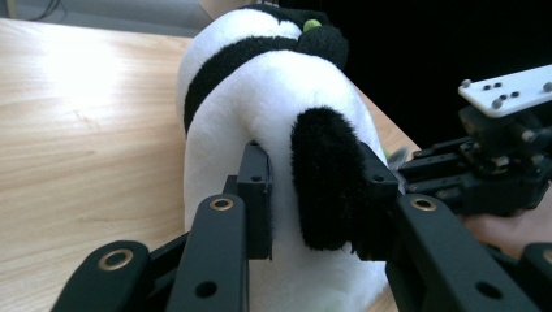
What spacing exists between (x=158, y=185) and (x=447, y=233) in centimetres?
22.0

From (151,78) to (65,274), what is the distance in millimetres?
221

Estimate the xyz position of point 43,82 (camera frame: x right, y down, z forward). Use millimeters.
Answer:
(-209, -66, 252)

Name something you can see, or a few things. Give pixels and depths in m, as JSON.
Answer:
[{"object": "black ear", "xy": [326, 181], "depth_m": 0.086}]

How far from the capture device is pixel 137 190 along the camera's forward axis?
224mm

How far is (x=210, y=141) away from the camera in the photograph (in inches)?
5.11

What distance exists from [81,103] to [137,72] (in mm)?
81

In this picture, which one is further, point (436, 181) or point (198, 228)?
point (436, 181)

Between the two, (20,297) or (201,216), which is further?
(20,297)

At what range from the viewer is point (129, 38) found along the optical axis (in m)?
0.353

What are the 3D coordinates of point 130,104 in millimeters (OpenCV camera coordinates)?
(-145, -52, 281)

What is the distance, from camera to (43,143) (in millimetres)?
215

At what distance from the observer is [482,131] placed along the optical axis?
19.9 centimetres

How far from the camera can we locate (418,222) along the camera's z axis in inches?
2.63

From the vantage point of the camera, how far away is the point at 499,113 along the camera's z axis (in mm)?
189

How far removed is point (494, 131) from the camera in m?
0.197

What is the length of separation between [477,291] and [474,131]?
0.200 m

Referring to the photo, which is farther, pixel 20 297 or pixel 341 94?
pixel 20 297
